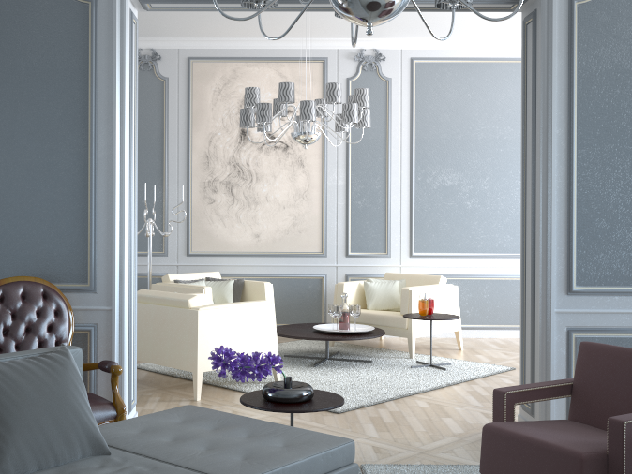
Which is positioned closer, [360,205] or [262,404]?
[262,404]

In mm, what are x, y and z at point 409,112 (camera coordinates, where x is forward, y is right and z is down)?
(7716, 856, -1147)

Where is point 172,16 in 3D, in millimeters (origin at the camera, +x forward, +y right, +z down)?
(6683, -1173, -1802)

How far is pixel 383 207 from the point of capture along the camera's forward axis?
304 inches

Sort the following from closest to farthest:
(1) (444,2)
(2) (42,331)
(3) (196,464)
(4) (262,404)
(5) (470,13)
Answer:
(3) (196,464) < (1) (444,2) < (4) (262,404) < (2) (42,331) < (5) (470,13)

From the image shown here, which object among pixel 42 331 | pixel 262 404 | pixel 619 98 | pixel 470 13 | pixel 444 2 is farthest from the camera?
pixel 470 13

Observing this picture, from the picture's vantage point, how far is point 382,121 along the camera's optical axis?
7704mm

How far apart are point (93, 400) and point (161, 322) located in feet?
5.62

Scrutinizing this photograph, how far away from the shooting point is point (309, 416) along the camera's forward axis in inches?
184

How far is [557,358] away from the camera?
4.13 m

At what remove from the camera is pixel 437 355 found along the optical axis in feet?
22.3

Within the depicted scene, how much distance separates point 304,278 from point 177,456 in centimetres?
516

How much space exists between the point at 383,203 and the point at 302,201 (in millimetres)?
752

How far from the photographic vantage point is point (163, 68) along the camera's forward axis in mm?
7574

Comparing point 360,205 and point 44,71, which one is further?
point 360,205

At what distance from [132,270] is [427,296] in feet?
8.78

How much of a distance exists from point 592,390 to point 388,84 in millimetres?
4852

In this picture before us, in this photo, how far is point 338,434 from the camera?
4.30 metres

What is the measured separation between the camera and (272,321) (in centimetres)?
549

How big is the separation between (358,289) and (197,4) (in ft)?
11.8

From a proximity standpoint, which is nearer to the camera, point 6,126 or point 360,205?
point 6,126

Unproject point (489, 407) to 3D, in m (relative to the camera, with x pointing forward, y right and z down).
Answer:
(4.96, 1.00, 1.00)

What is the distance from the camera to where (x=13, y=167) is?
3952 mm
